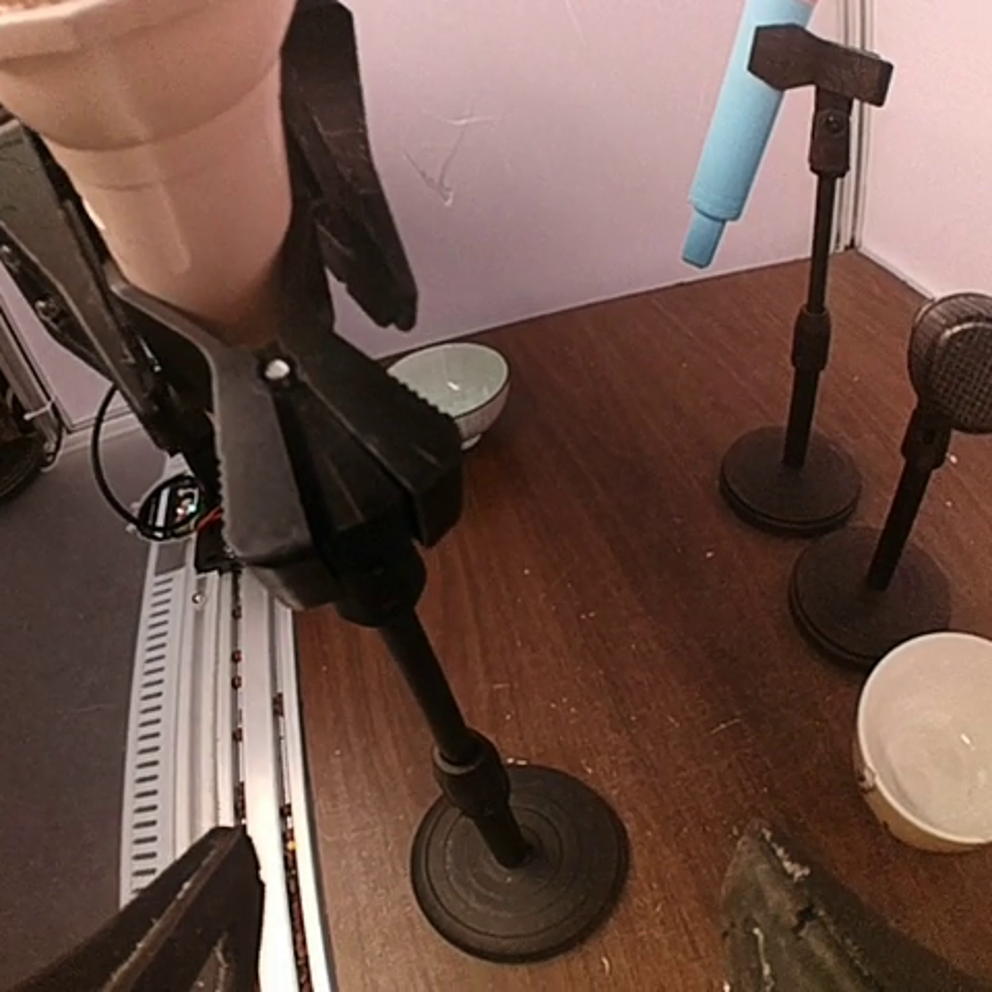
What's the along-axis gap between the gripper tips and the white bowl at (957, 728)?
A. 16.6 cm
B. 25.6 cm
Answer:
A
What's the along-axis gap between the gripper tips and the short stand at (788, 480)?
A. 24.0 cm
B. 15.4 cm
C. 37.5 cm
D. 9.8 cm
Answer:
C
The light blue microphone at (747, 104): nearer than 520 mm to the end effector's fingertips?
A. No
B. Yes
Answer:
B
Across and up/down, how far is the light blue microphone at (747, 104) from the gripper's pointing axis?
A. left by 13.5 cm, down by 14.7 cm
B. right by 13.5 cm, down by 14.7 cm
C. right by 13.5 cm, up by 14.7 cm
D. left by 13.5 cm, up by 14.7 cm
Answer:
C
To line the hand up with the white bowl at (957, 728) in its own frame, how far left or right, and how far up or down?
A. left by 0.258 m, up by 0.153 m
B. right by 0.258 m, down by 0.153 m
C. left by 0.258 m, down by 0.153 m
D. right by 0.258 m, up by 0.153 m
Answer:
B
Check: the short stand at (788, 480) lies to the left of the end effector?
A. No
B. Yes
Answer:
A
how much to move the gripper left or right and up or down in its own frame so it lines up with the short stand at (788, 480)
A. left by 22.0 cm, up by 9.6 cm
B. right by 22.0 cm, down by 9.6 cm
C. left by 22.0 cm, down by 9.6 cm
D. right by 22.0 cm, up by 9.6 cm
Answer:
B
